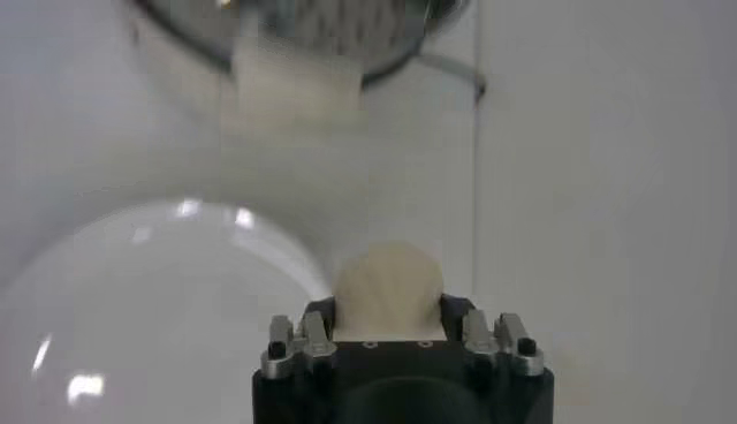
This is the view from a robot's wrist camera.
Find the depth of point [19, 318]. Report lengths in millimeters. 315 mm
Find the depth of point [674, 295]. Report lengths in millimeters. 704 mm
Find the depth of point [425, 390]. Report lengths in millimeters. 131 mm
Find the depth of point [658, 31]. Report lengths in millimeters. 729 mm
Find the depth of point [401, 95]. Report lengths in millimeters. 502 mm
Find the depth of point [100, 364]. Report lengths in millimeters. 343 mm
